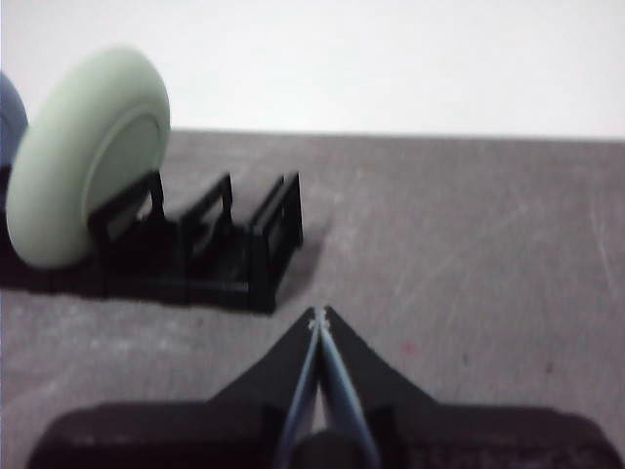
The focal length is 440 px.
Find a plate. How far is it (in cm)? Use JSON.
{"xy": [99, 134], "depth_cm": 31.0}
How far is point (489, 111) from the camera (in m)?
0.732
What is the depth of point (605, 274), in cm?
38.4
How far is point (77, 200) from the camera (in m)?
0.321
